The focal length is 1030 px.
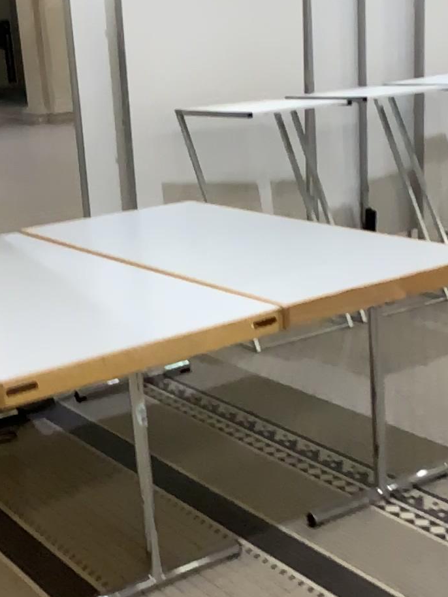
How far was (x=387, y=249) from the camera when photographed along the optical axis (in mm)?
3506

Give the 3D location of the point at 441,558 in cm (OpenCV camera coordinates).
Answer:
(61, 73, 289)

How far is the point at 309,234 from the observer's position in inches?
145

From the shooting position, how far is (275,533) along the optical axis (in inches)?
120

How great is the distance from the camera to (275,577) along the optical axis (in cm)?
283

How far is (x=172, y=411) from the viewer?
4041mm

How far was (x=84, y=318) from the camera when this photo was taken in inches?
109

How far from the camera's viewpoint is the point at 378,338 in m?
4.82

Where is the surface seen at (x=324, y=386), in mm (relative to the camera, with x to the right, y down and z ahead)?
(410, 362, 4225)

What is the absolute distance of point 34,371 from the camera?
2402 mm

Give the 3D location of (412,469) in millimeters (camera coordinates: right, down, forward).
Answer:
(633, 576, 3465)

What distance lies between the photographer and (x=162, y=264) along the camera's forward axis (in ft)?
10.9
